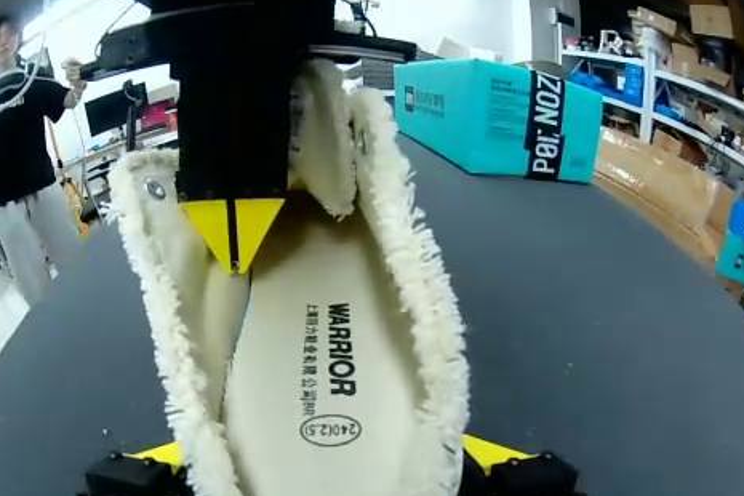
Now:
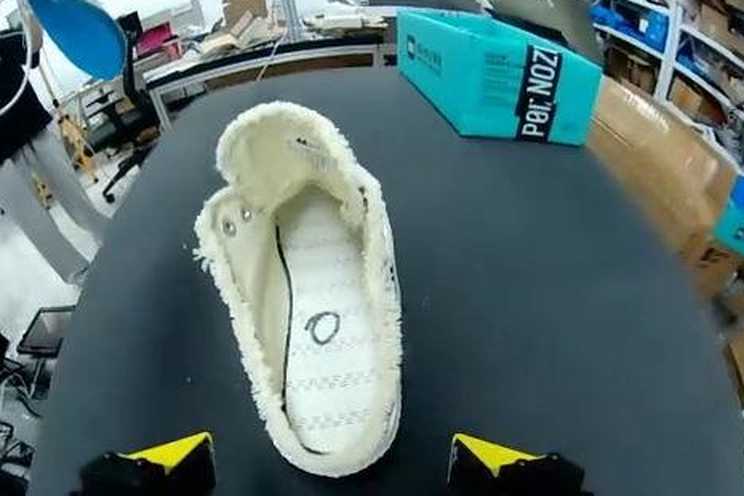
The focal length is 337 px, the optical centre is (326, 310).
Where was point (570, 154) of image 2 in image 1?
[580, 190]
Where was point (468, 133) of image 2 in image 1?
[477, 171]
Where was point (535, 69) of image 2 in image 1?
[540, 96]
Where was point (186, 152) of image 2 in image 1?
hidden
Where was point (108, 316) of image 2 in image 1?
[42, 341]
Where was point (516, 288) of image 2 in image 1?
[572, 308]
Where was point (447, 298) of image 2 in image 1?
[492, 321]
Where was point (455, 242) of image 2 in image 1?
[487, 262]
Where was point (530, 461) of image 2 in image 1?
on the gripper
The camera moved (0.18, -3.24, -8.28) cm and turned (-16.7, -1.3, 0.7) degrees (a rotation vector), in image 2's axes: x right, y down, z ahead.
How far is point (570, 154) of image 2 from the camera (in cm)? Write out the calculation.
In image 1: (580, 190)
Lens distortion: too large to triangulate
Depth by eye ≈ 35.6 cm
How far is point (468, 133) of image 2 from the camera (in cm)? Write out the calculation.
In image 1: (477, 171)
Lens distortion: too large to triangulate
Depth by eye ≈ 36.9 cm
